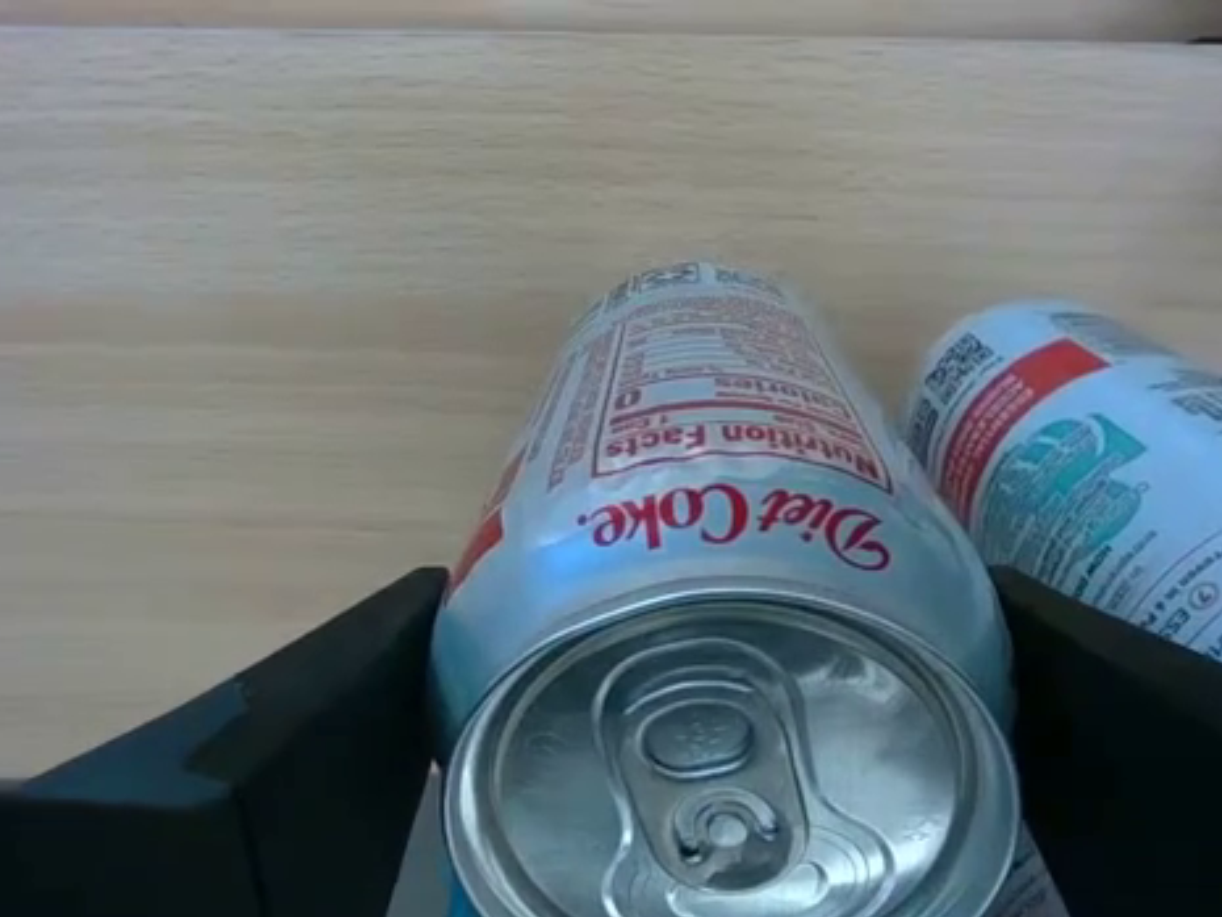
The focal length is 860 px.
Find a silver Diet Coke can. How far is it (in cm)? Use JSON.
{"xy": [716, 655], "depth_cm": 7.7}
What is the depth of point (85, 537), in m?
0.214
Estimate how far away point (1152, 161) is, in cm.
18.8
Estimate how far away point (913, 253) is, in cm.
19.4
